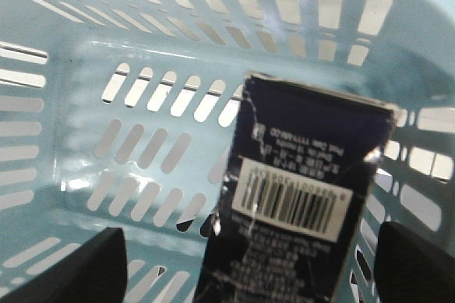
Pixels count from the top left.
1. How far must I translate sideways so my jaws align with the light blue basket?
left by 0.113 m
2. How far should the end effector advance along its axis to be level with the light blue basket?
0.173 m
